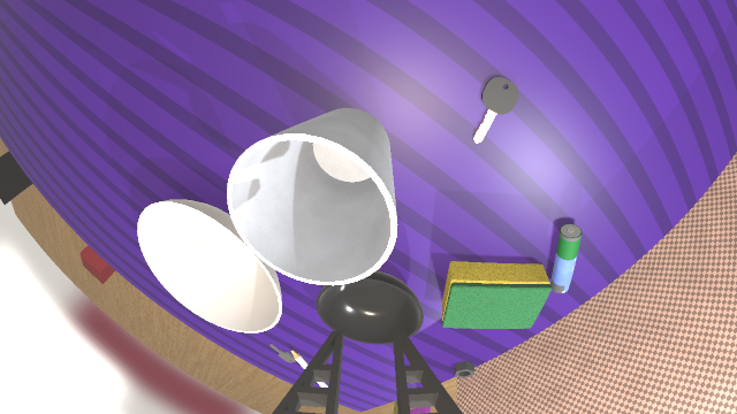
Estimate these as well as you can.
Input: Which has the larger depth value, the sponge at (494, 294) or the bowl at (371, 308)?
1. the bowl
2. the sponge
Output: 1
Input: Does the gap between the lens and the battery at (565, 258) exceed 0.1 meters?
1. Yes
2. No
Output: 1
